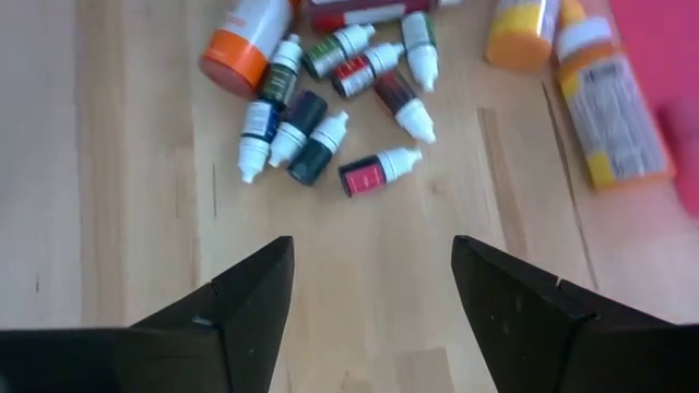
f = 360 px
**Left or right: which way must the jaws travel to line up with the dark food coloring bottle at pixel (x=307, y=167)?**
Left.

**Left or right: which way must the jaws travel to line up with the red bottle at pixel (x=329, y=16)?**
Left.

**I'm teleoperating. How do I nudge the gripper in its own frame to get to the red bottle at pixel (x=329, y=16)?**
Left: 2.2 cm / up: 8.2 cm / forward: 14.7 cm.

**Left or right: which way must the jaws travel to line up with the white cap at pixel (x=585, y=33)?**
Right.

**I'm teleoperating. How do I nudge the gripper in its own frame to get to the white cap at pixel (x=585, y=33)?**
Right: 12.3 cm / up: 7.1 cm / forward: 12.2 cm.

